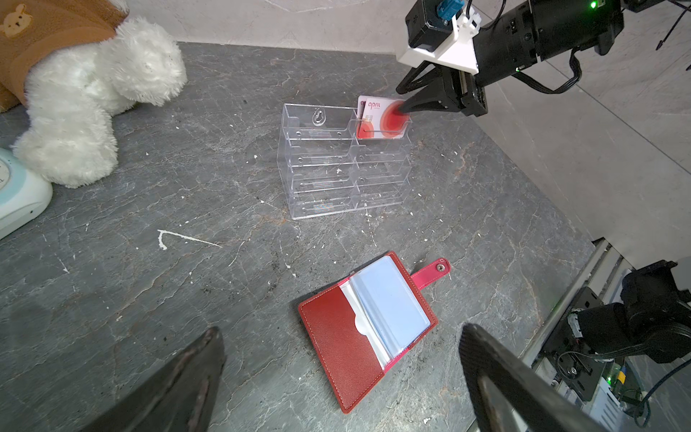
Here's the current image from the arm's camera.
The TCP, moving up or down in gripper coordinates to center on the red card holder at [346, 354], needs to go 0.16 m down.
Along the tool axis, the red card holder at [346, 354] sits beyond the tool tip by 0.10 m.
